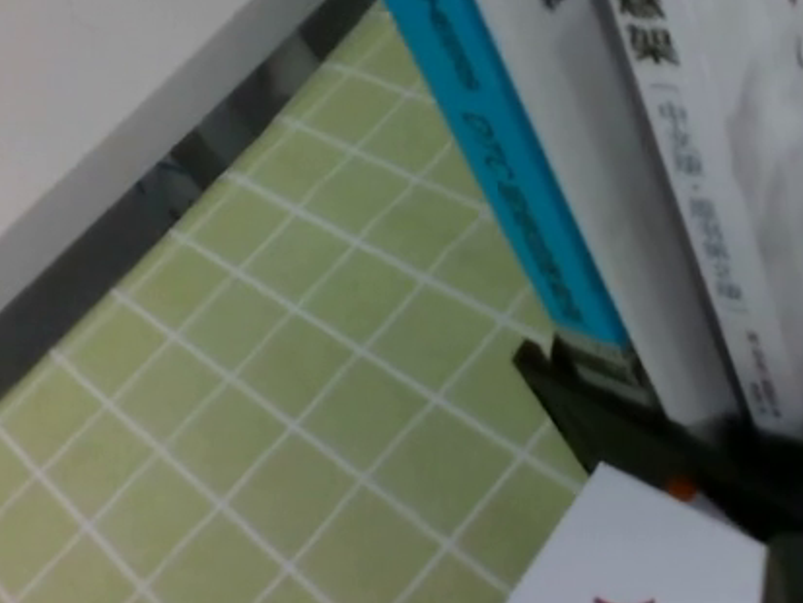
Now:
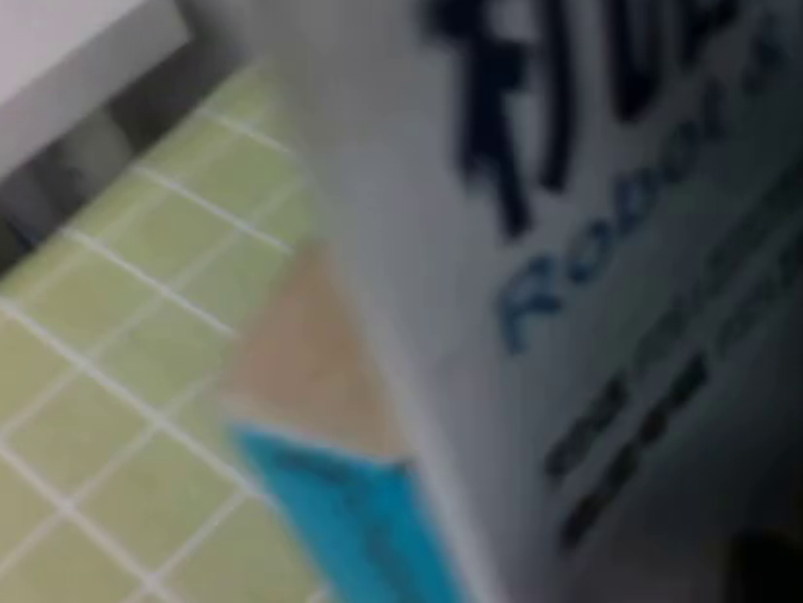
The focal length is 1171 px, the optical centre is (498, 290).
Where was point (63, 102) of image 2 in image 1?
[265, 28]
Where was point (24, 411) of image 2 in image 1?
[258, 249]
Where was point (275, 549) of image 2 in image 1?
[450, 316]
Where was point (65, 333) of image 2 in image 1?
[282, 191]
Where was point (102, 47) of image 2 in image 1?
out of view
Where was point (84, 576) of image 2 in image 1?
[312, 352]
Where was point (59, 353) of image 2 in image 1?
[279, 205]
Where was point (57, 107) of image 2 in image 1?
[261, 33]
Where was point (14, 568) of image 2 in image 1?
[262, 354]
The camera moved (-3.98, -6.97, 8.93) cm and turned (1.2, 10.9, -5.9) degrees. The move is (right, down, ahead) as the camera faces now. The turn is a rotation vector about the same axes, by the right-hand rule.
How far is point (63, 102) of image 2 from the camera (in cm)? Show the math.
In image 1: (265, 28)
Lens distortion: small
Corrected for the turn = (265, 28) rotated by (-1.2, -10.9, 5.9) degrees = (53, 4)
Parallax in y = 4 − 102 = -98 px
Pixels from centre = 4 − 290 = -286 px
Depth = (focal length × move down − pixels from centre × move ahead) / parallax = (1171 × (-6.97) − (-286) × 8.93) / (-98) = (-8161.87 − (-2553.98)) / (-98) = -5607.89 / (-98) = 57.2 cm
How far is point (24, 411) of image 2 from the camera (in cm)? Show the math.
In image 1: (258, 249)
Lens distortion: small
Corrected for the turn = (258, 249) rotated by (-1.2, -10.9, 5.9) degrees = (19, 234)
Parallax in y = 234 − 411 = -177 px
Pixels from centre = 234 − 290 = -56 px
Depth = (focal length × move down − pixels from centre × move ahead) / parallax = (1171 × (-6.97) − (-56) × 8.93) / (-177) = (-8161.87 − (-500.08)) / (-177) = -7661.79 / (-177) = 43.3 cm
